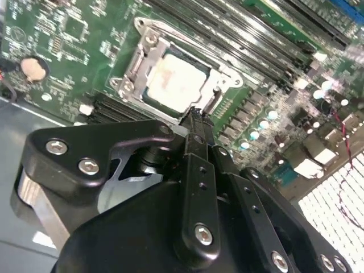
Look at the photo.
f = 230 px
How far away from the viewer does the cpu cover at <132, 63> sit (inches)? 7.4 in
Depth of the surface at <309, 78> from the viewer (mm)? 177 mm
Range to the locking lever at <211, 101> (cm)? 20.4 cm
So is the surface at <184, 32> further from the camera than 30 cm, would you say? no
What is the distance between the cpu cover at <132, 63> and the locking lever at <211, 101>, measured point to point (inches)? 3.0 in
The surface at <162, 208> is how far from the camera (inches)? 2.9 in
